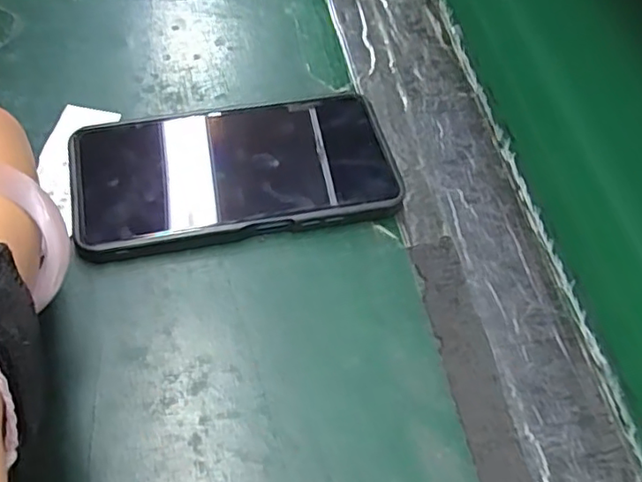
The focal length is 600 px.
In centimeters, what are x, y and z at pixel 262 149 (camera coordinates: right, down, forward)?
(-3.2, -5.0, 32.2)

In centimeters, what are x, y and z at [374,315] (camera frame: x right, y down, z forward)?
(2.4, 3.5, 28.7)

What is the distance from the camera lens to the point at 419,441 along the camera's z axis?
258mm

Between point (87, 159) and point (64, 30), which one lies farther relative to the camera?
point (64, 30)

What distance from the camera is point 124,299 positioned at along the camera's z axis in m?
0.27

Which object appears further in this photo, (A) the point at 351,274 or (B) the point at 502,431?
(A) the point at 351,274

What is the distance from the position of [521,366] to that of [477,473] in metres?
0.05

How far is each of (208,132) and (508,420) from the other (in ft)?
0.69

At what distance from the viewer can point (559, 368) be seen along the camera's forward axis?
0.933 ft

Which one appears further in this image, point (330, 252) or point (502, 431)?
point (330, 252)

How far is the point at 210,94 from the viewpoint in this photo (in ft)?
1.16

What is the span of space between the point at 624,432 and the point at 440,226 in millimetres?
120

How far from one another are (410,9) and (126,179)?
9.15 inches

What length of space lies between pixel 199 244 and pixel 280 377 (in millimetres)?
77

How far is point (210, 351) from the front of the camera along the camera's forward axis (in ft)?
0.88

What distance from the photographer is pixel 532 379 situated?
0.919 ft

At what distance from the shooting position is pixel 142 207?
289 millimetres

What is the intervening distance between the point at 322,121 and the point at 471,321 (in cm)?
13.1

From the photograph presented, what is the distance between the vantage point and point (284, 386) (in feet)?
0.87

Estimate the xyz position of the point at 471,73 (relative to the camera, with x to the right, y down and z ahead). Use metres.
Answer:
(0.092, -0.105, 0.390)

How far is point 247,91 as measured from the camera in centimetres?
35.1

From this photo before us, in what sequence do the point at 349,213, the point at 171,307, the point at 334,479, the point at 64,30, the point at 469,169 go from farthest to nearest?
the point at 64,30, the point at 469,169, the point at 349,213, the point at 171,307, the point at 334,479

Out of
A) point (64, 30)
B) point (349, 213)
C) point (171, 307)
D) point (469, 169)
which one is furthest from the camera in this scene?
point (64, 30)
